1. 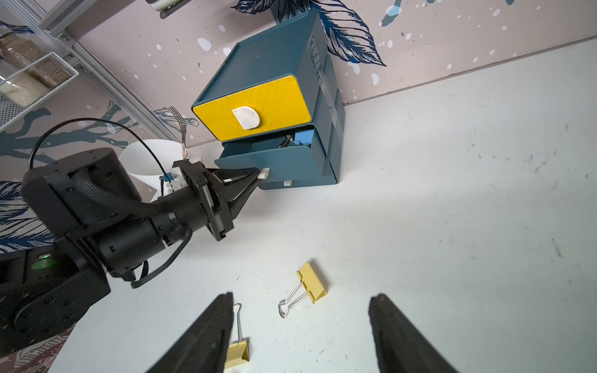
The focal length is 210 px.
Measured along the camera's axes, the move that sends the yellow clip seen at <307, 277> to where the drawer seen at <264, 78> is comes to 6.1 cm left, 26.9 cm up and 4.2 cm back.
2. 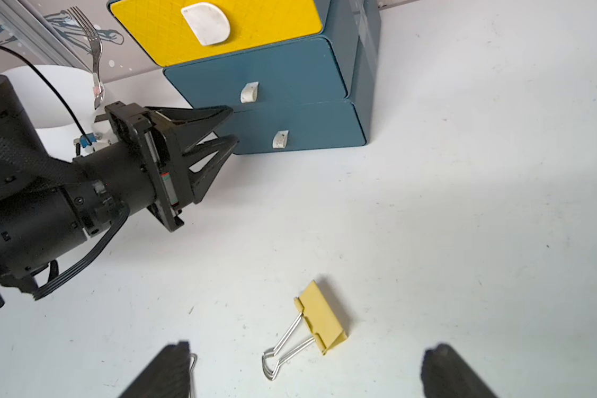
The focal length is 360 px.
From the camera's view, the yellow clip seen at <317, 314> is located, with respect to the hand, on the right.
